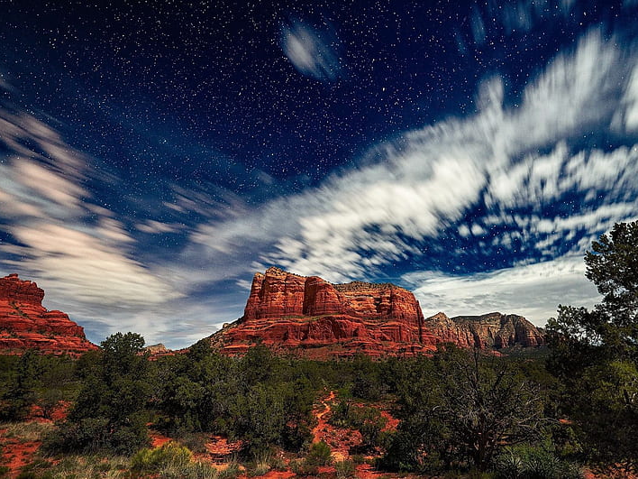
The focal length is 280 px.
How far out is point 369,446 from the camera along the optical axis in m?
20.2

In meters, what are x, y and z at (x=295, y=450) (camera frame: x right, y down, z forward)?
(-1.59, 13.83, 18.04)

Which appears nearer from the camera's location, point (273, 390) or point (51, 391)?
point (273, 390)

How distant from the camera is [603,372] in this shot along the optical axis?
9.34 metres

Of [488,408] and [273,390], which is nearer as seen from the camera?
[488,408]

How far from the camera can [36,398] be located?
83.0ft

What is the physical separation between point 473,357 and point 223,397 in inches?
761

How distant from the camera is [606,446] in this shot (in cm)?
835

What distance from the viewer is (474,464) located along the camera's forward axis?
1201 cm

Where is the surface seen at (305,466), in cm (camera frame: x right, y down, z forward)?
(-71, 1184, 1434)

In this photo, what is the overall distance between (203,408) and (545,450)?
22.3m

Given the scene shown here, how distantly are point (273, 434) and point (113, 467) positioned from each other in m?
8.16

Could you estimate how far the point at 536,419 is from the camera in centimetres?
1032

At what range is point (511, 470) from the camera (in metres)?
11.2

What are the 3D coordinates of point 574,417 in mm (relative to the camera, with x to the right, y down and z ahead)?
(8602, 6030, 9416)

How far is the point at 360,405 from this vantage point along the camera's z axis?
3286 cm

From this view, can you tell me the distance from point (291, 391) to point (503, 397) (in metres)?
14.0

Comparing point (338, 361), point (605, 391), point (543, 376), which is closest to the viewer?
point (605, 391)

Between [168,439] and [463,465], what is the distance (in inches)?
741

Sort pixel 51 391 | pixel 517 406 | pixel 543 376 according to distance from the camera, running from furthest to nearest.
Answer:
pixel 543 376
pixel 51 391
pixel 517 406

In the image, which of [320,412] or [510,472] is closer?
[510,472]

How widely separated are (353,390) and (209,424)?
23876 millimetres

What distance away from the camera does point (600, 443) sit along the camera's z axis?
8524 mm
